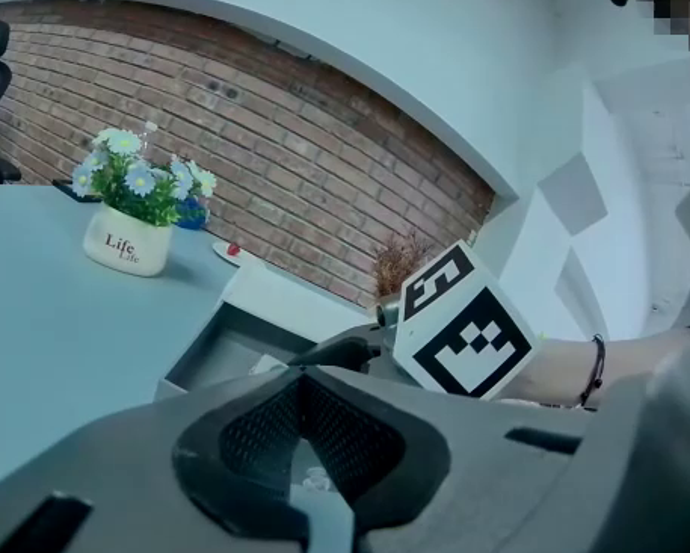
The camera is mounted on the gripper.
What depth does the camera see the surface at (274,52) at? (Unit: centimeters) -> 52.2 centimeters
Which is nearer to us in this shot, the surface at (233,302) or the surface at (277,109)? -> The surface at (233,302)
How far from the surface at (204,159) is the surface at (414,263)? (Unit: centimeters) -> 67.0 centimeters
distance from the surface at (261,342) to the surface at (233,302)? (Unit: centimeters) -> 6.8 centimeters
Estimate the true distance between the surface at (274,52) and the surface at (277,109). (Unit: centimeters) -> 21.8 centimeters
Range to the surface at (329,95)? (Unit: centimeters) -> 62.0 centimeters
